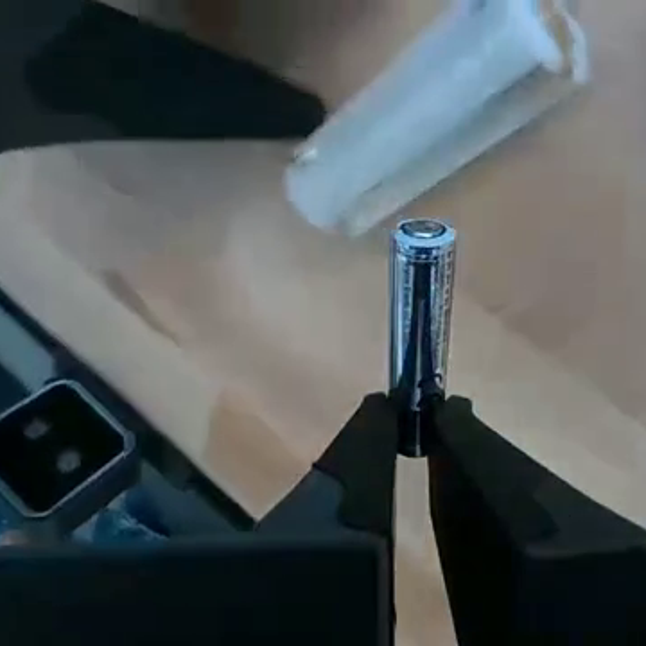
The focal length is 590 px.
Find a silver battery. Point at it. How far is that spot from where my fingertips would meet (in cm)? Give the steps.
Where the fingertips would meet: at (425, 423), depth ≈ 10.9 cm
Silver battery: at (422, 239), depth ≈ 8.9 cm
Ahead = object depth − fingertip depth = 8.9 − 10.9 = -2.0 cm
Right of the fingertips ≈ -0.2 cm
Down from the fingertips ≈ -3.1 cm
Distance = √(ahead² + right² + down²) = √((-2.0)² + (-0.2)² + (-3.1)²) = 3.7 cm
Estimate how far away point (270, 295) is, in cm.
15.8
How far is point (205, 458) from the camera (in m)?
0.219
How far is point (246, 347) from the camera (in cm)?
17.4
